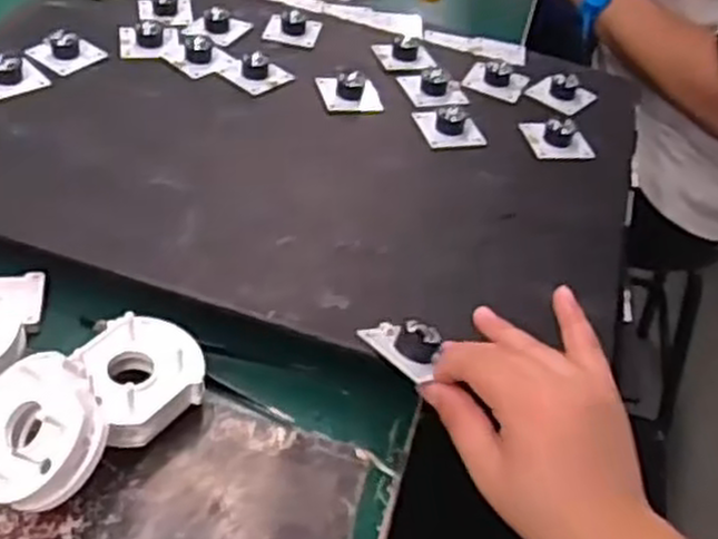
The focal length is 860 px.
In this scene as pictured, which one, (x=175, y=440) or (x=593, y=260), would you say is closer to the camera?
(x=175, y=440)

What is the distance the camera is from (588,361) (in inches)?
16.47

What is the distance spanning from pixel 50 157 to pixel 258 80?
0.173m

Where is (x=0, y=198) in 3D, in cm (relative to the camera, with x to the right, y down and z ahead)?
(-21.5, -4.2, 50.8)

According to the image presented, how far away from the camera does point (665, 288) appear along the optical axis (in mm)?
1482

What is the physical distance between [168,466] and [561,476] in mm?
188

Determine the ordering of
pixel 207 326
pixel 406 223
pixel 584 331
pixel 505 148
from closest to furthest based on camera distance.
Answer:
pixel 584 331
pixel 207 326
pixel 406 223
pixel 505 148

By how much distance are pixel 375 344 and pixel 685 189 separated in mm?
690

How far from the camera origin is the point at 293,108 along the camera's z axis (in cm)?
61.9

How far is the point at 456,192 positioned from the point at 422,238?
2.12 inches

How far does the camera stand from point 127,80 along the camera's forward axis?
2.020 feet

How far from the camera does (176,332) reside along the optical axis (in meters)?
0.455

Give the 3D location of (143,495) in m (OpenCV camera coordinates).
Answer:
(-0.104, 0.109, 0.411)

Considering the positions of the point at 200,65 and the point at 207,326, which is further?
the point at 200,65

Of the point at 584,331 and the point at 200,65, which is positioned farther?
the point at 200,65

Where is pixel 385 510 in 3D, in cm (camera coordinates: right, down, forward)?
(1.3, 11.8, 42.1)

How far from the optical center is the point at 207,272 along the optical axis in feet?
1.579

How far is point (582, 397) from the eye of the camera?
0.391 meters

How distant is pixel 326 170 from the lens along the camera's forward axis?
0.564 m

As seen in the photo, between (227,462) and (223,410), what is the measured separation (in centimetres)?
3.0

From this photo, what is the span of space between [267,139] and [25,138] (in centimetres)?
15.7

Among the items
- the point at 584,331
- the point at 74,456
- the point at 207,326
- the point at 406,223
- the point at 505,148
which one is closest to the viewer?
the point at 74,456

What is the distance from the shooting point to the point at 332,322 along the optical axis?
0.460 m
